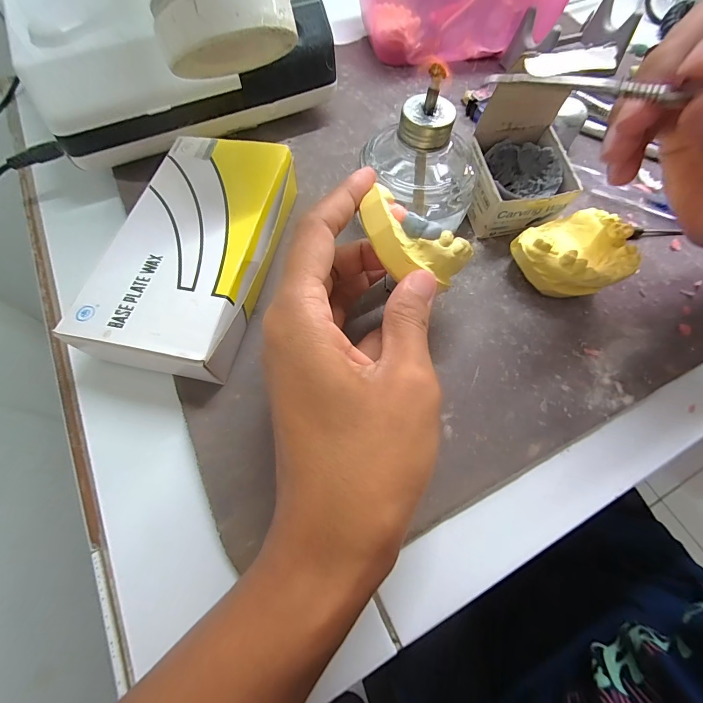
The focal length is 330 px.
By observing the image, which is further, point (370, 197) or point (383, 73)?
point (383, 73)

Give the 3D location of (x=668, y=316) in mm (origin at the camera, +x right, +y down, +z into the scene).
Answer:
(196, -21, 205)

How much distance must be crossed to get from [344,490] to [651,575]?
0.410m

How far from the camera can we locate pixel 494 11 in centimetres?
31.0

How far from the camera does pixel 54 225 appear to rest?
23.0cm

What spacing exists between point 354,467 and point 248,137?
0.896ft

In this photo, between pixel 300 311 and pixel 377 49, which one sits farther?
pixel 377 49

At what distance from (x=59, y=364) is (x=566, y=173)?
1.063ft

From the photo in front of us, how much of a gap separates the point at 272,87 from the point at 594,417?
0.968ft

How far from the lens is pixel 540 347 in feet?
0.639

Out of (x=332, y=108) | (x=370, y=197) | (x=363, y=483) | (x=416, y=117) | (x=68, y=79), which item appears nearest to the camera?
(x=363, y=483)

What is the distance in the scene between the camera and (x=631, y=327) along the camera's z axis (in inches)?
7.96

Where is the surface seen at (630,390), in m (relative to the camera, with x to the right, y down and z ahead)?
(0.156, 0.022, 0.185)

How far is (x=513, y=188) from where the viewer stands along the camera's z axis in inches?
8.89

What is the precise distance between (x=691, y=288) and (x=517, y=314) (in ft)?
0.389

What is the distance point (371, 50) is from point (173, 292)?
31.6 cm

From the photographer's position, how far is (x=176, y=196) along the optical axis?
199mm

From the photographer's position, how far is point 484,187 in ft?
0.675

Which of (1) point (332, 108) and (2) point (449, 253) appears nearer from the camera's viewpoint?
(2) point (449, 253)

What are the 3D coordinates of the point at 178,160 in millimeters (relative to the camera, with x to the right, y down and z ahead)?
(-110, -121, 211)

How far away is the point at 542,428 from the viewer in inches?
6.91

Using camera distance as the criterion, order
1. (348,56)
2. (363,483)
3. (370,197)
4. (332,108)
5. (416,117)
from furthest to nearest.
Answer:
1. (348,56)
2. (332,108)
3. (416,117)
4. (370,197)
5. (363,483)

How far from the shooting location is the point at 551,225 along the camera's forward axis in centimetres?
20.8
